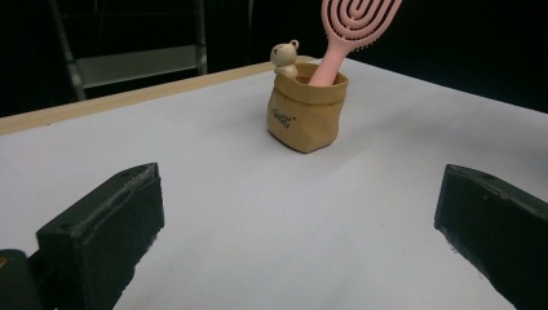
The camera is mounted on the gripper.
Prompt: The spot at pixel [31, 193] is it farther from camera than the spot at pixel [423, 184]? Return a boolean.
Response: false

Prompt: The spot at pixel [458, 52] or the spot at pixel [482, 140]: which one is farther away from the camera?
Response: The spot at pixel [458, 52].

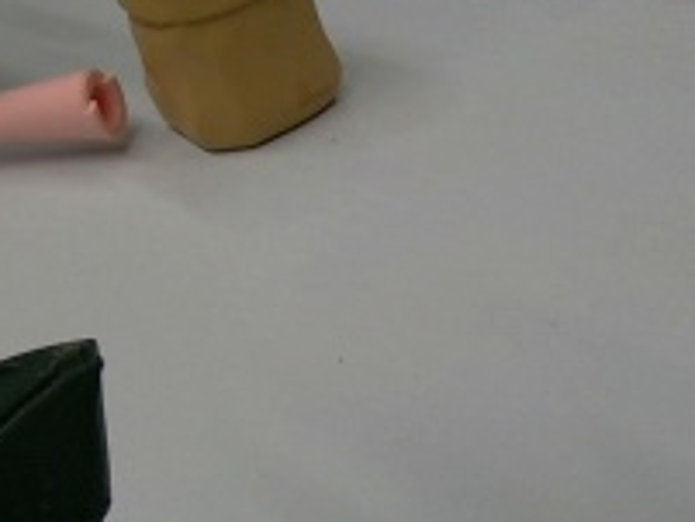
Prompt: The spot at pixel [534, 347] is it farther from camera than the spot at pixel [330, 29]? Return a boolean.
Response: false

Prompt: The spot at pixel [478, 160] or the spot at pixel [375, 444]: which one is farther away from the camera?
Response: The spot at pixel [478, 160].

